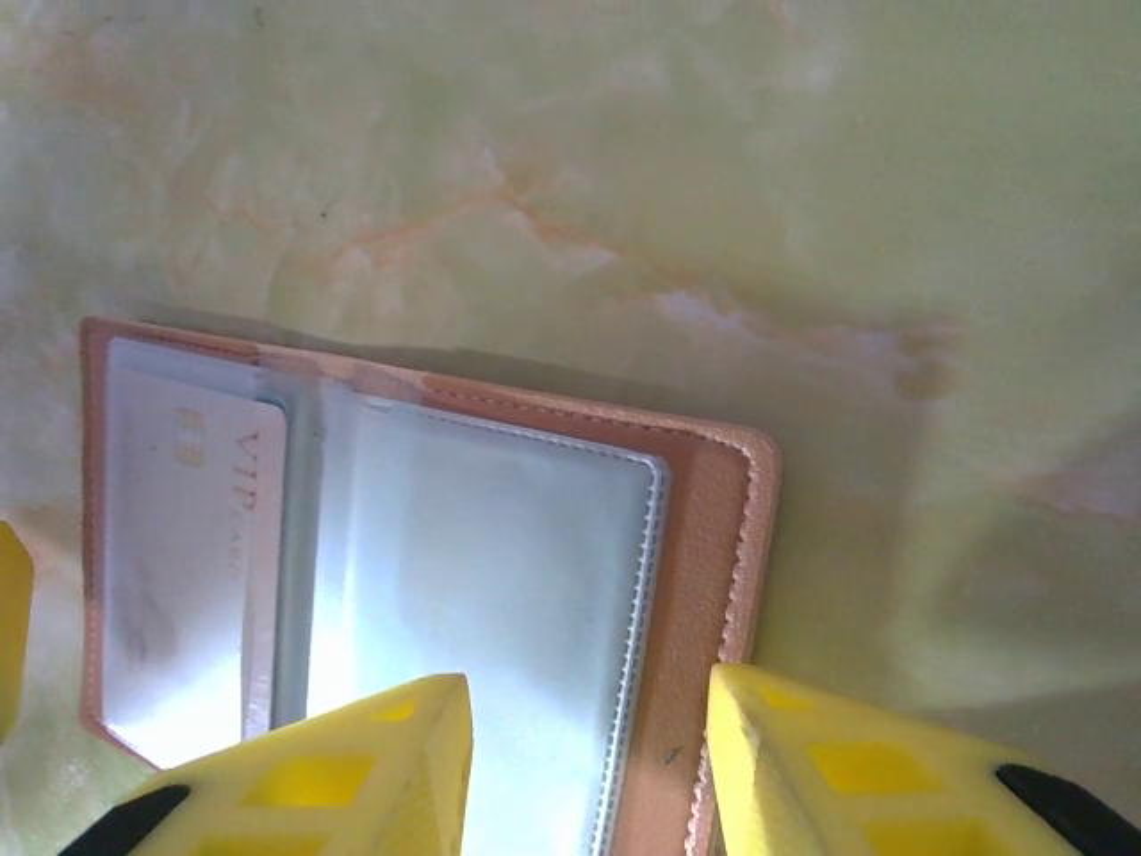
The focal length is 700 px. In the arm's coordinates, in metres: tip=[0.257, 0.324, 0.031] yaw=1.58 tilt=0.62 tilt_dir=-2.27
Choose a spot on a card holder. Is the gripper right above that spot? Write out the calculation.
Card holder: pixel (705, 535)
Going straight down, the gripper lands at: (631, 665)
Error right in the picture ≈ 0.011 m
Error up in the picture ≈ 0.021 m
Picture right, in the arm's axes = (cos(yaw), sin(yaw)) = (cos(1.58), sin(1.58)) = (-0.009, 1.000)
Picture up, in the arm's axes = (-sin(yaw), cos(yaw)) = (-1.000, -0.009)
Move = error right × picture right + error up × picture up = 0.011 × (-0.009, 1.000) + 0.021 × (-1.000, -0.009) = (-0.021, 0.011) m
Target = tip + move = (0.257, 0.324) + (-0.021, 0.011) = (0.236, 0.335) m
Length of the move = √((-0.021)² + 0.011²) = 0.024 m
Lined up (within 0.02 m)? 0.024 ≥ 0.02, so no
